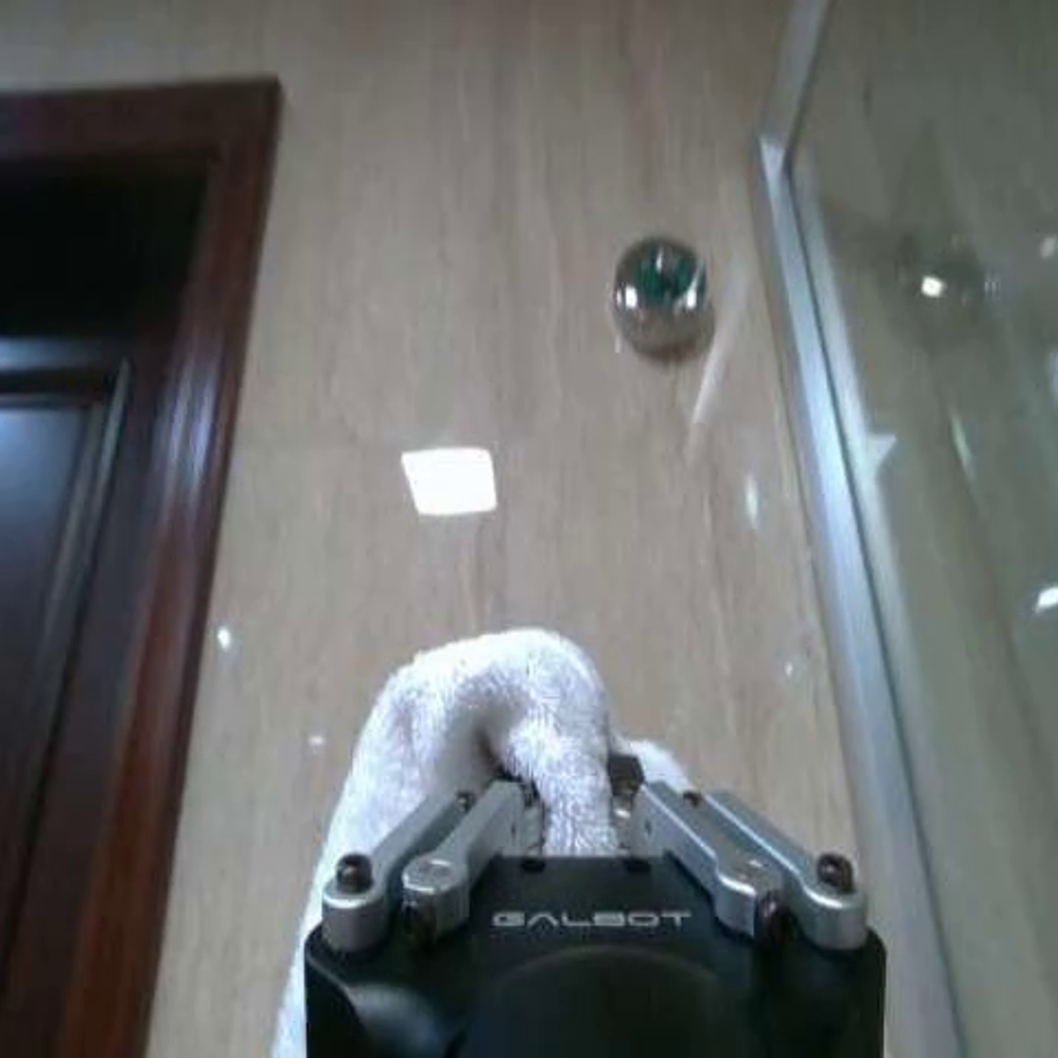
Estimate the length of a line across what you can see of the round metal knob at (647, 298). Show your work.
Physical span ~ 8.5 cm
Edge pixels: (613, 298), (708, 298)
Apparent span = 708 - 613 = 95 px
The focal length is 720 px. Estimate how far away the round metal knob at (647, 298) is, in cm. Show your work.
Depth = focal length * physical span / apparent span = 720 * 8.5 / 95 = 64.4 cm
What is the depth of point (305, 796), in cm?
54.9
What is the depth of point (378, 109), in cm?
77.7
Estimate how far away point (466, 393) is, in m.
0.654
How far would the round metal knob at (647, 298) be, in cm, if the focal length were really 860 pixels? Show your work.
Depth = focal length * physical span / apparent span = 860 * 8.5 / 95 = 76.9 cm
